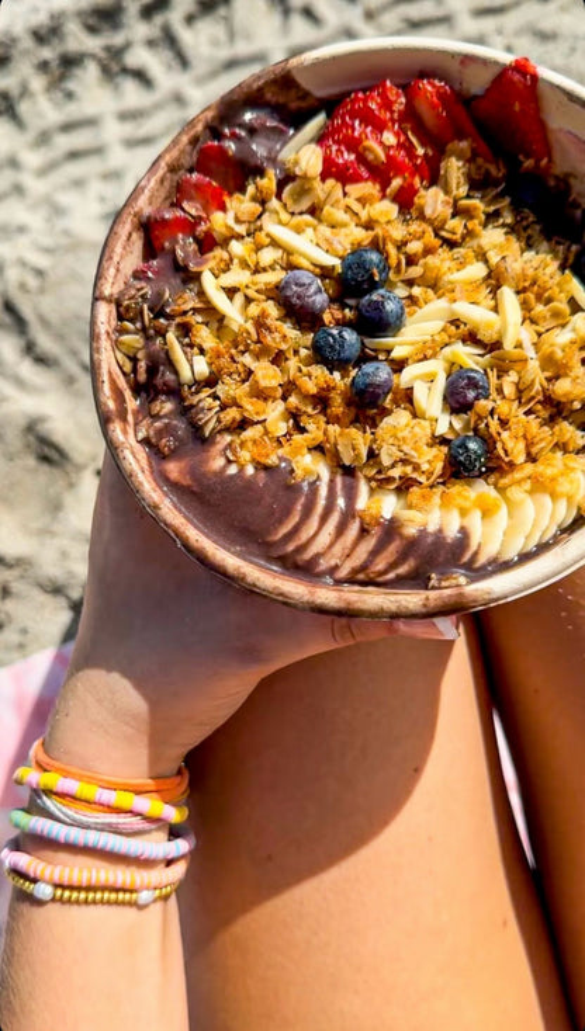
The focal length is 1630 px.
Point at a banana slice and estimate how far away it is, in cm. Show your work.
Location: (490, 526)
Edges: (488, 483), (490, 561)
Size in the image = √((490 - 488)² + (561 - 483)²) = 78 px
Physical size ≈ 2.3 cm
Depth = focal length · physical size / size in the image = 1630 · 2.3 / 78 = 48.1 cm
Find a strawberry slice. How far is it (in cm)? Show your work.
Location: (515, 113)
Edges: (504, 69), (536, 167)
Size in the image = √((536 - 504)² + (167 - 69)²) = 103 px
Physical size ≈ 3.3 cm
Depth = focal length · physical size / size in the image = 1630 · 3.3 / 103 = 52.2 cm
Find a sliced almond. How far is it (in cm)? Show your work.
Location: (301, 246)
Edges: (266, 226), (338, 264)
Size in the image = √((338 - 266)² + (264 - 226)²) = 81 px
Physical size ≈ 2.6 cm
Depth = focal length · physical size / size in the image = 1630 · 2.6 / 81 = 52.3 cm
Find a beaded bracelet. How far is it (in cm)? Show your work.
Location: (104, 839)
Edges: (10, 821), (191, 850)
Size in the image = √((191 - 10)² + (850 - 821)²) = 183 px
Physical size ≈ 6.2 cm
Depth = focal length · physical size / size in the image = 1630 · 6.2 / 183 = 55.2 cm
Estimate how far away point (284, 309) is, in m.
0.516
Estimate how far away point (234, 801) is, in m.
0.598
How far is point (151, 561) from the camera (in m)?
0.544
